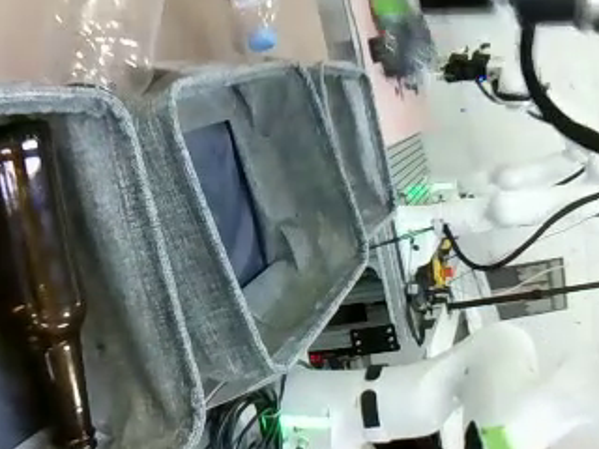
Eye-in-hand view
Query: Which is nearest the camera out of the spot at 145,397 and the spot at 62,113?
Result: spot at 62,113
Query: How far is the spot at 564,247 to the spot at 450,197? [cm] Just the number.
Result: 135
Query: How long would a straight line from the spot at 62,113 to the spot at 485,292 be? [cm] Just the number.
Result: 273
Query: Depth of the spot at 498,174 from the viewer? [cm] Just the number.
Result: 199
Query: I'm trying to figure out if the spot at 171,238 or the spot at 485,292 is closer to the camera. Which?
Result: spot at 171,238
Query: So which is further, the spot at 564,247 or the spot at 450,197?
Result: spot at 564,247
